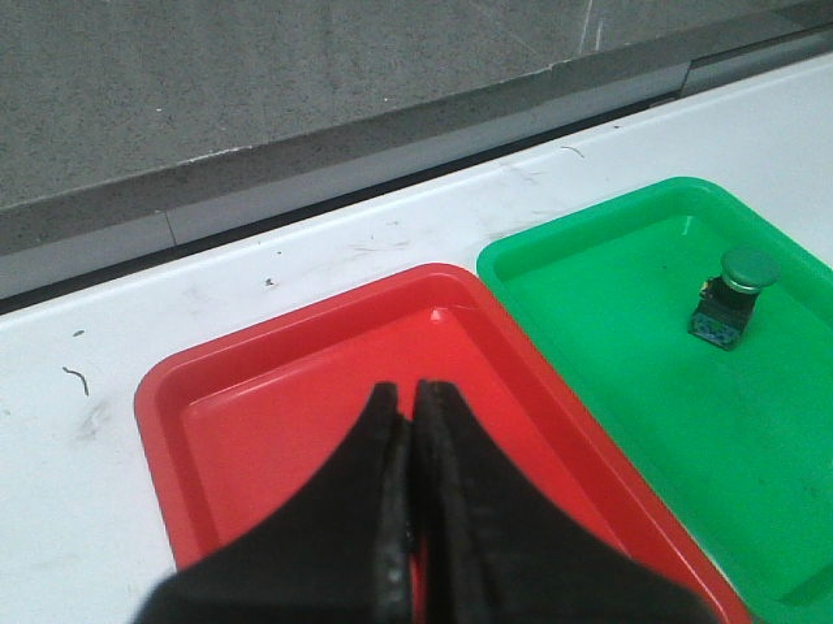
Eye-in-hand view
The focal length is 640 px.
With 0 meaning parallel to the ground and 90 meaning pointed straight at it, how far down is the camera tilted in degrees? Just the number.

49

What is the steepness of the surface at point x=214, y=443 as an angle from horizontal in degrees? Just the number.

1

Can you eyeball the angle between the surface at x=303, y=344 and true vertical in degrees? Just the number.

20

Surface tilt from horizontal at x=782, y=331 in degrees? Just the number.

1

